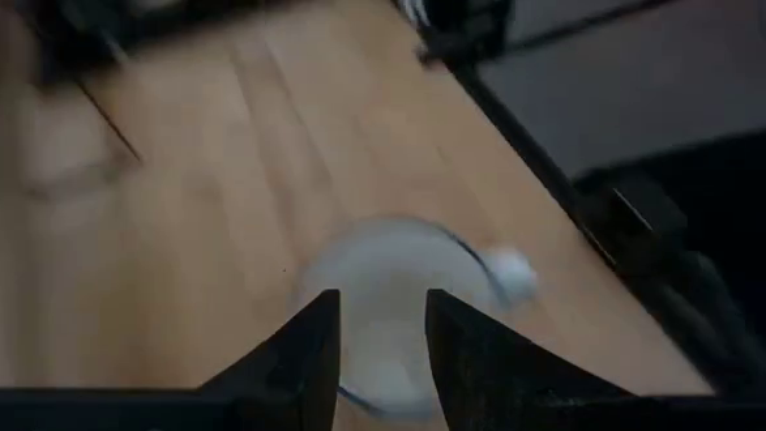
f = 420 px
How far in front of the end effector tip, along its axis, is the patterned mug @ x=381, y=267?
Around 84 mm to go.
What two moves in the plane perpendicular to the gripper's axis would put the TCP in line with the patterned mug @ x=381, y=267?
You'd move 4 mm right and 24 mm down.
